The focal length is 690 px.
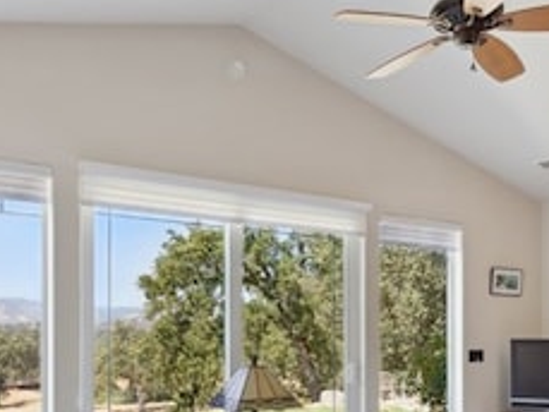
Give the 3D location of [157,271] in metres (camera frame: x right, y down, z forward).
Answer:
(-0.81, 0.48, 4.74)

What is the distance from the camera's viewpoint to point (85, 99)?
4.51 m

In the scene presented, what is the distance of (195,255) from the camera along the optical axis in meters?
4.90

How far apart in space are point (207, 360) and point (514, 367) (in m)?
2.95

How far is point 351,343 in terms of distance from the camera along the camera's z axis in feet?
17.9

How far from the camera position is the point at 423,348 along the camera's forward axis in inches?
234

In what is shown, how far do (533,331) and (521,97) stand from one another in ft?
8.35

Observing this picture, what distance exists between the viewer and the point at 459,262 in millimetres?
6188

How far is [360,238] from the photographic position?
18.4ft

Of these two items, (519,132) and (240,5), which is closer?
(240,5)

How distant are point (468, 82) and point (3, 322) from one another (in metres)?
3.59

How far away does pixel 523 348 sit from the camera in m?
6.00

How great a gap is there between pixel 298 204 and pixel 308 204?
3.3 inches

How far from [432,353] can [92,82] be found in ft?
11.9

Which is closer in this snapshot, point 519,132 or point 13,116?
point 13,116

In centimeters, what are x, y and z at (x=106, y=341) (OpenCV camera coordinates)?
(-109, 90, 442)

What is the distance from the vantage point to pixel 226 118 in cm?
505

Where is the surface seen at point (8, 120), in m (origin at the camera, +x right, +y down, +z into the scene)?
(-1.57, -0.47, 4.23)

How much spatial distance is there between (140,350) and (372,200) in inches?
90.3

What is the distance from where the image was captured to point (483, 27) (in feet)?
9.41

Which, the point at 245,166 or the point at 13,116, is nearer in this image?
the point at 13,116
